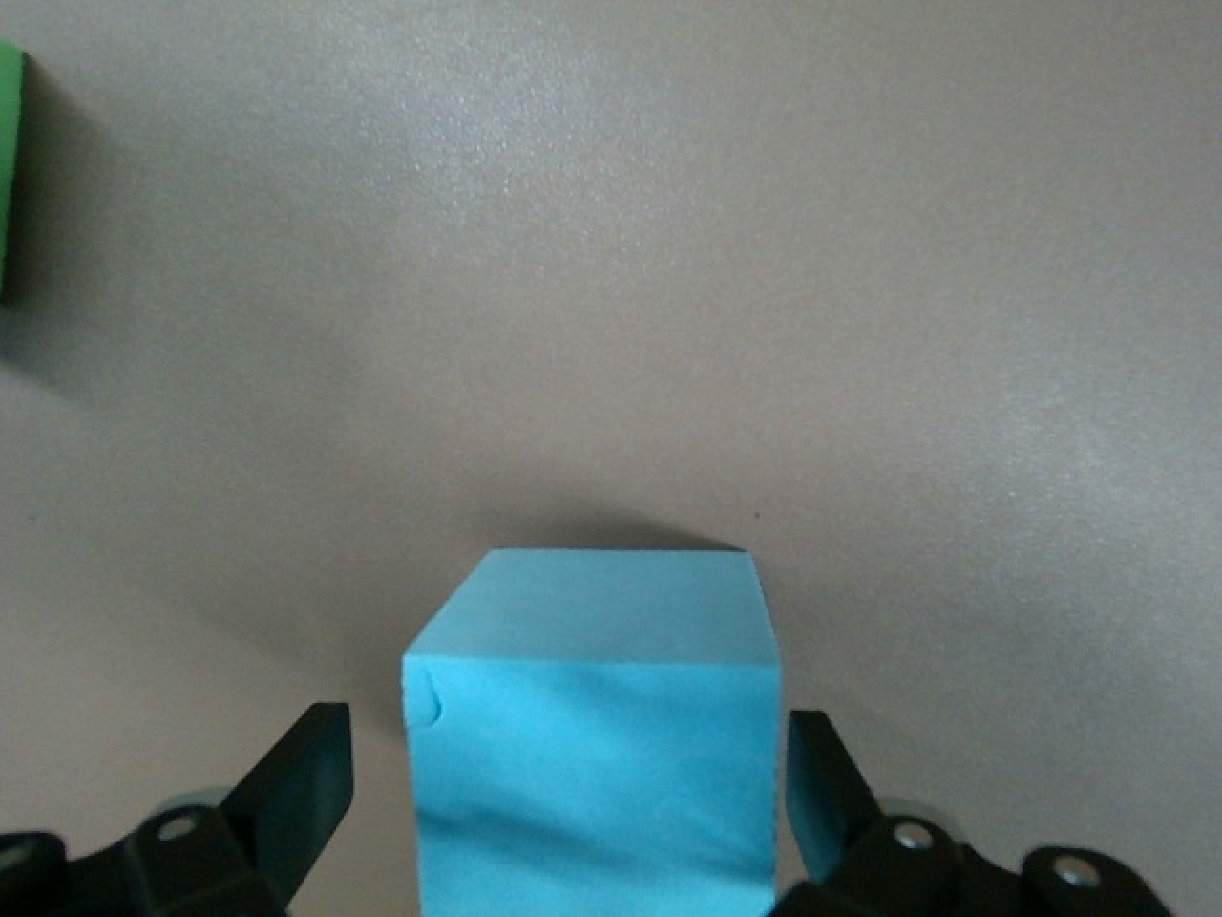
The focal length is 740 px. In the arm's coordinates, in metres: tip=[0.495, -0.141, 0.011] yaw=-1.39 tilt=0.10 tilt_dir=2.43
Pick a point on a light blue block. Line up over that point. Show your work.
Light blue block: pixel (592, 692)
Going straight down, the gripper lands at: (570, 746)
Gap right in the picture: about 0.010 m
Gap up in the picture: about 0.033 m
Picture right, in the arm's axes = (cos(yaw), sin(yaw)) = (cos(-1.39), sin(-1.39)) = (0.180, -0.984)
Picture up, in the arm's axes = (-sin(yaw), cos(yaw)) = (0.984, 0.180)
Move = gap right * picture right + gap up * picture up = 0.010 * (0.180, -0.984) + 0.033 * (0.984, 0.180) = (0.034, -0.004) m
Goal = tip + move = (0.495, -0.141) + (0.034, -0.004) = (0.529, -0.145) m
Distance to move = sqrt(0.034^2 + (-0.004)^2) = 0.034 m
Lined up before moving (within 0.02 m)? 0.034 >= 0.02, so no
